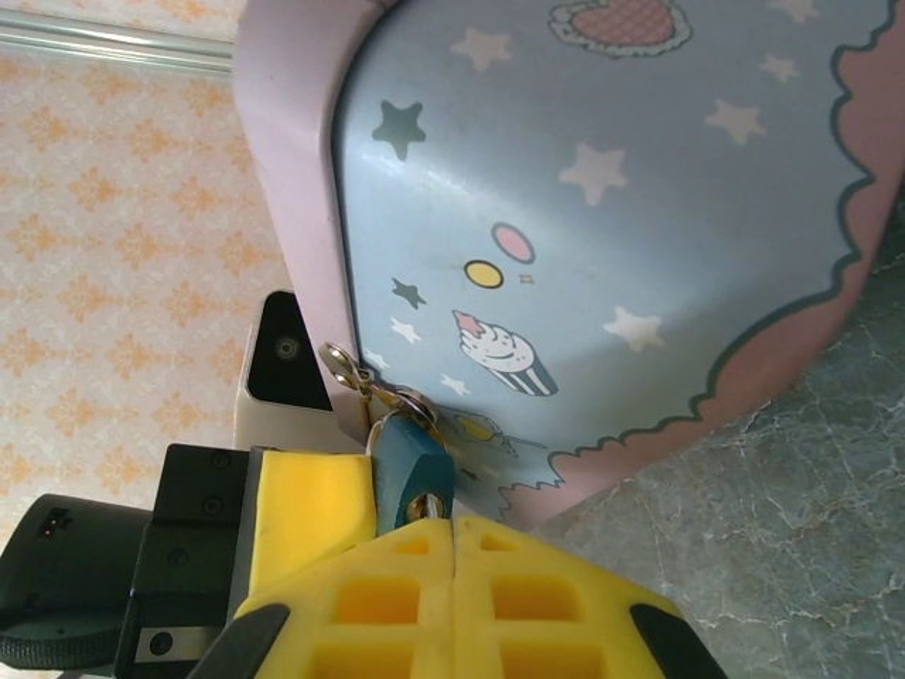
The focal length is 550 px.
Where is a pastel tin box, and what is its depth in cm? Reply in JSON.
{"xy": [607, 212], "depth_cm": 6.1}
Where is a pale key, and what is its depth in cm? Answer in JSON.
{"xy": [430, 502], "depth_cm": 11.4}
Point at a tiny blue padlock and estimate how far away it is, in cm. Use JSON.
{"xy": [410, 460], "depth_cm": 11.4}
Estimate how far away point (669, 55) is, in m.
0.07
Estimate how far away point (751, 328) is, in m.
0.06
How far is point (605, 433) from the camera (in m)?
0.09
